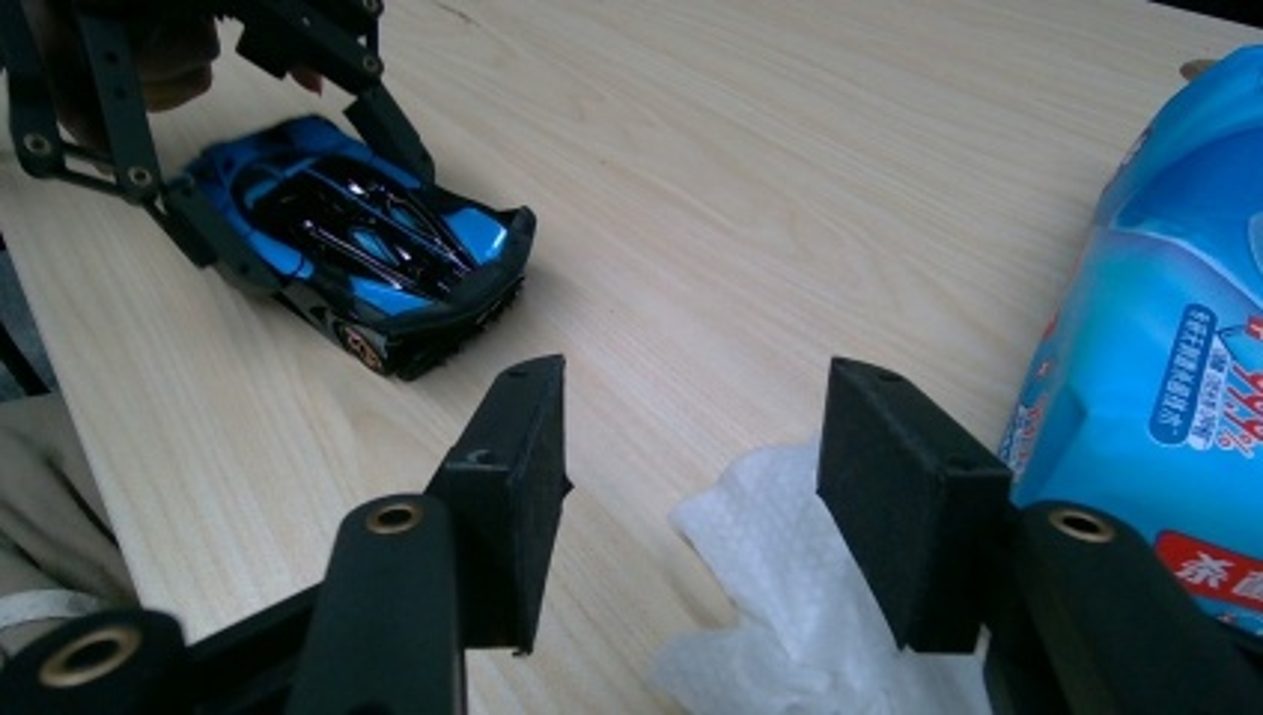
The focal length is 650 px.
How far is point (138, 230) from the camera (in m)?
0.268
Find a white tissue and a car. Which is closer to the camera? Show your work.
White tissue: at (805, 659), depth ≈ 13.9 cm
Car: at (391, 257), depth ≈ 21.3 cm
Compare the depths: 13.9 < 21.3
Closer: white tissue
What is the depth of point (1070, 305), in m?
0.170
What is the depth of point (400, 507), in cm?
6.8
